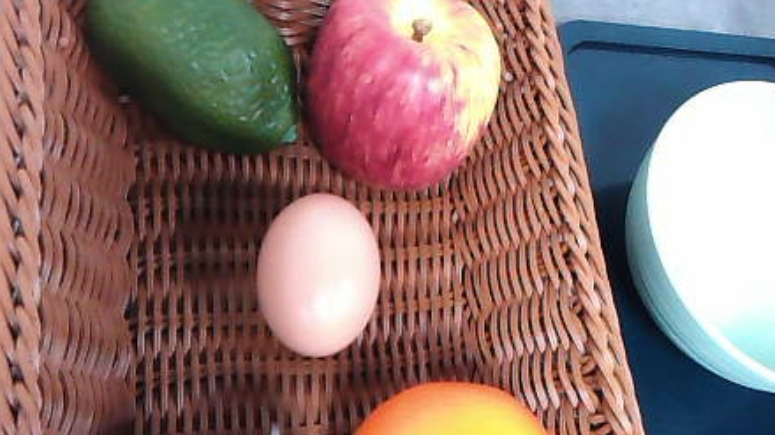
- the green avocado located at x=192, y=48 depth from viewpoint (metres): 0.27
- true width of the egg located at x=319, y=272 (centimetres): 4
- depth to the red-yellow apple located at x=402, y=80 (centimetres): 27
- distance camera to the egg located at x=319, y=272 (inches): 11
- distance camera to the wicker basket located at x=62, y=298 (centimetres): 24
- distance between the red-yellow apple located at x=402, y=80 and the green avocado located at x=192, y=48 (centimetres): 7
